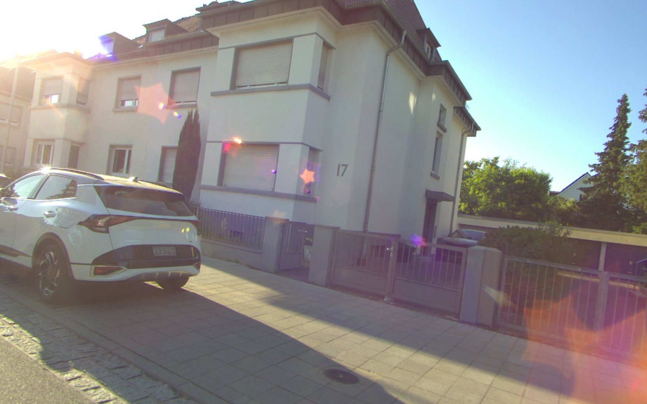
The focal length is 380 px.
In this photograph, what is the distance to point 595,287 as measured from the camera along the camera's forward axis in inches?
543

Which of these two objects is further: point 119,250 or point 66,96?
point 66,96

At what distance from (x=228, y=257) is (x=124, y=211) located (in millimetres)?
4673

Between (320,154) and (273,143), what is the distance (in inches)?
56.8

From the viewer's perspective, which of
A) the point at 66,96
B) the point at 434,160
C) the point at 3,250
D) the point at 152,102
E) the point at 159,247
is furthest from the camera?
the point at 66,96

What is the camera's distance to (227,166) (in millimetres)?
12893

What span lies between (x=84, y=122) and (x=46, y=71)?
371 cm

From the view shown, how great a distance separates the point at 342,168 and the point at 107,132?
13.3 meters

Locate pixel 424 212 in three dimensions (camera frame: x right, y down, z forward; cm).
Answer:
(398, 38, 1480)

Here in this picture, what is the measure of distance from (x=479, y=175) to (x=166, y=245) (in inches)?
1344

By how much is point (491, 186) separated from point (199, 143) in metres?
27.9

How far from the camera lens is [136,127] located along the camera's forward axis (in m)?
17.6

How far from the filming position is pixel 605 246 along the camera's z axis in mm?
19786

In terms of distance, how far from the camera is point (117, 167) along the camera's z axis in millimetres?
21239

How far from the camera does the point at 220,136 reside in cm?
1296

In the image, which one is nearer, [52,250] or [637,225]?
[52,250]

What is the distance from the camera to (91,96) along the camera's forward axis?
20022 mm

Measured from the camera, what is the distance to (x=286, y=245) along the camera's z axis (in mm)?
9165

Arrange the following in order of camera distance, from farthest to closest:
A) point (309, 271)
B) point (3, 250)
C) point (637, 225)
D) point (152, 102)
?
point (637, 225), point (152, 102), point (309, 271), point (3, 250)

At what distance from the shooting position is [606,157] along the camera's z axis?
3727cm

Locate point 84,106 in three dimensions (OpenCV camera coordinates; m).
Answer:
(-14.40, -5.51, 24.21)

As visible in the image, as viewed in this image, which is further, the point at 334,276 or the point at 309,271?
the point at 309,271

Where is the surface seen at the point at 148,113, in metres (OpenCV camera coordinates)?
(-7.55, -3.65, 17.20)
